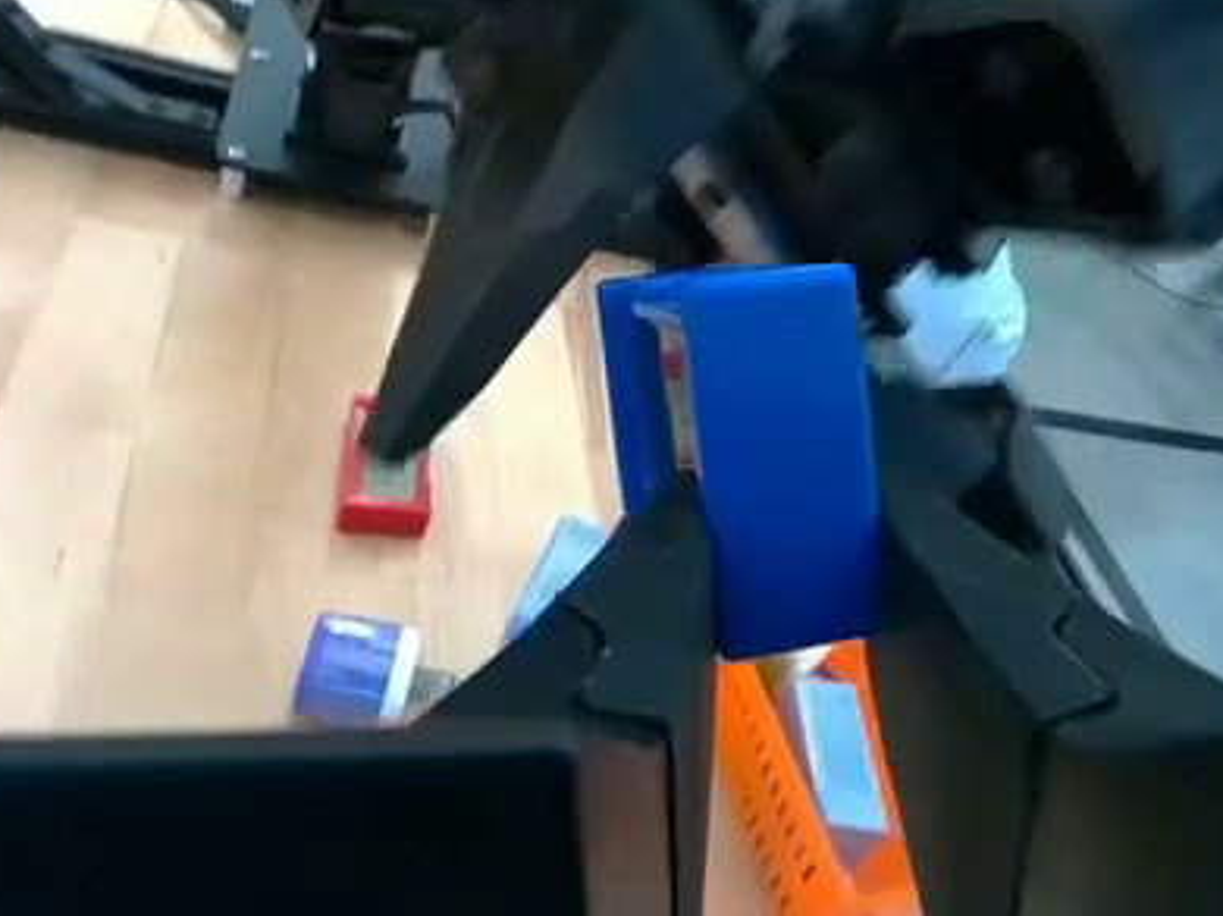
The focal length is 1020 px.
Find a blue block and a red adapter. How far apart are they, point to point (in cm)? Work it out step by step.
Blue block: at (772, 428), depth ≈ 9.1 cm
Red adapter: at (381, 490), depth ≈ 40.2 cm
Offset across the image ≈ 14.2 cm
Depth offset = 40.2 - 9.1 = 31.1 cm
Distance = √(offset across the image² + depth offset²) = √(14.2² + 31.1²) = 34.2 cm
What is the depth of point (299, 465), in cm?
41.3
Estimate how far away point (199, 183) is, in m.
0.518
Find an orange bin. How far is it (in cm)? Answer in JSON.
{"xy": [791, 839], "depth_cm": 32.9}
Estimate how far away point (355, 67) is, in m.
0.516
